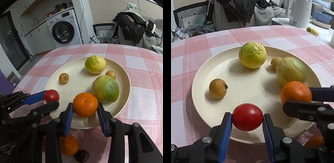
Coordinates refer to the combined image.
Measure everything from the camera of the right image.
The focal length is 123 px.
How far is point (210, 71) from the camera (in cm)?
20.0
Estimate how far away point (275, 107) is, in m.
0.17
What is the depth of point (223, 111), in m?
0.16
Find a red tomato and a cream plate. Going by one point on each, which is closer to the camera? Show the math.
Red tomato: at (247, 117), depth ≈ 10.9 cm
Cream plate: at (246, 88), depth ≈ 19.3 cm
Compare the depths: 10.9 < 19.3
Closer: red tomato
